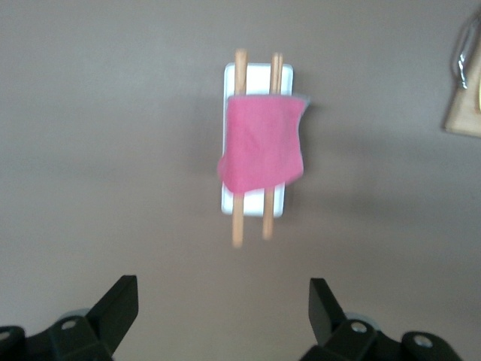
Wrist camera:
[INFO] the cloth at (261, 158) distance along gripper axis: 20.7 cm
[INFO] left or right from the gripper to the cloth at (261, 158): right
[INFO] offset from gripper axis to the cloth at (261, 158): right: 3.3 cm and up: 7.6 cm
